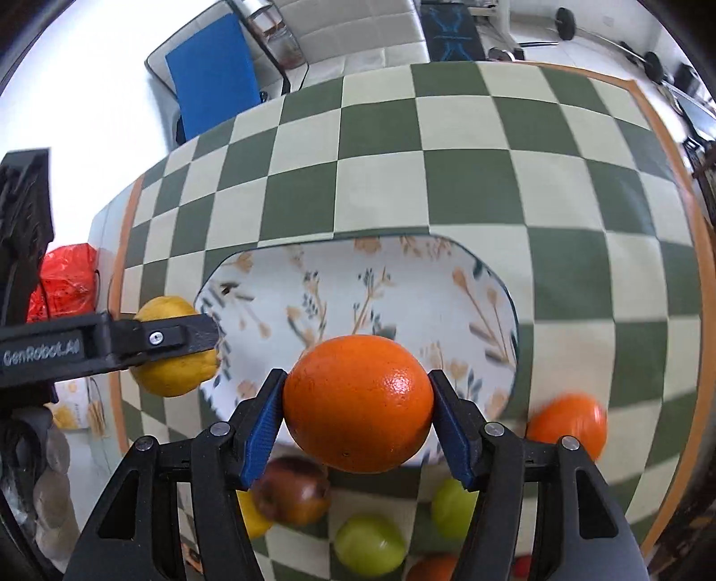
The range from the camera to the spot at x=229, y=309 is 234 millimeters.
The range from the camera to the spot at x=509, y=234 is 179 millimeters.
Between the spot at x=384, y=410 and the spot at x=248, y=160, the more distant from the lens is the spot at x=248, y=160.
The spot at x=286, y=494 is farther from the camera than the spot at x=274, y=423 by 64 millimeters.
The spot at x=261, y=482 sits 169 millimeters from the camera.
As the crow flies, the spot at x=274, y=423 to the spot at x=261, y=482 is 125 millimeters.
